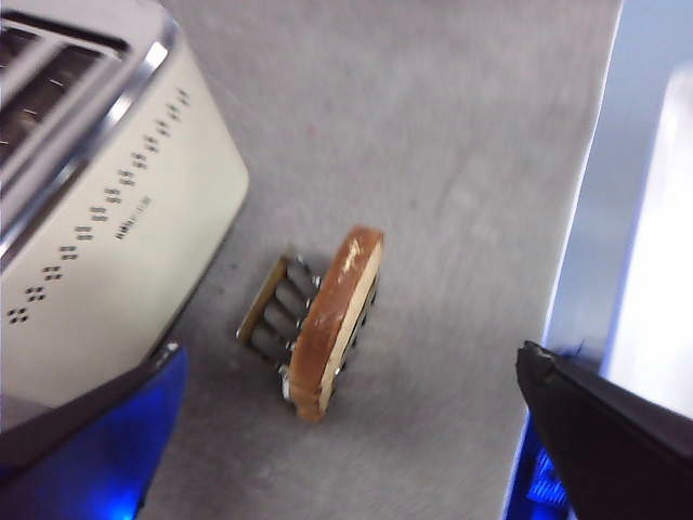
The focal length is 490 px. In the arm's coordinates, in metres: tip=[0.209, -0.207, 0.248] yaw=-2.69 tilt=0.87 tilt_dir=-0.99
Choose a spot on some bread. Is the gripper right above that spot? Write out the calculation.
Bread: pixel (337, 319)
Spot straight below the gripper: (409, 463)
Error right in the picture: about -0.024 m
Error up in the picture: about 0.053 m
Picture right, in the arm's axes = (cos(yaw), sin(yaw)) = (cos(-2.69), sin(-2.69)) = (-0.900, -0.436)
Picture up, in the arm's axes = (-sin(yaw), cos(yaw)) = (0.436, -0.900)
Move = error right * picture right + error up * picture up = -0.024 * (-0.900, -0.436) + 0.053 * (0.436, -0.900) = (0.045, -0.037) m
Goal = tip + move = (0.209, -0.207) + (0.045, -0.037) = (0.254, -0.244) m
Length of the move = sqrt(0.045^2 + (-0.037)^2) = 0.058 m
Lined up (within 0.02 m)? 0.058 >= 0.02, so no
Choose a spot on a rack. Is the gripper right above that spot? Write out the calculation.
Rack: pixel (272, 314)
Spot straight below the gripper: (409, 463)
Error right in the picture: about -0.092 m
Error up in the picture: about 0.099 m
Picture right, in the arm's axes = (cos(yaw), sin(yaw)) = (cos(-2.69), sin(-2.69)) = (-0.900, -0.436)
Picture up, in the arm's axes = (-sin(yaw), cos(yaw)) = (0.436, -0.900)
Move = error right * picture right + error up * picture up = -0.092 * (-0.900, -0.436) + 0.099 * (0.436, -0.900) = (0.126, -0.049) m
Goal = tip + move = (0.209, -0.207) + (0.126, -0.049) = (0.335, -0.256) m
Length of the move = sqrt(0.126^2 + (-0.049)^2) = 0.135 m
Lined up (within 0.02 m)? 0.135 >= 0.02, so no
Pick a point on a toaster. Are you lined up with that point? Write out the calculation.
Toaster: pixel (103, 205)
Spot straight below the gripper: (409, 463)
Error right in the picture: about -0.158 m
Error up in the picture: about 0.124 m
Picture right, in the arm's axes = (cos(yaw), sin(yaw)) = (cos(-2.69), sin(-2.69)) = (-0.900, -0.436)
Picture up, in the arm's axes = (-sin(yaw), cos(yaw)) = (0.436, -0.900)
Move = error right * picture right + error up * picture up = -0.158 * (-0.900, -0.436) + 0.124 * (0.436, -0.900) = (0.196, -0.043) m
Goal = tip + move = (0.209, -0.207) + (0.196, -0.043) = (0.405, -0.250) m
Length of the move = sqrt(0.196^2 + (-0.043)^2) = 0.201 m
Lined up (within 0.02 m)? 0.201 >= 0.02, so no
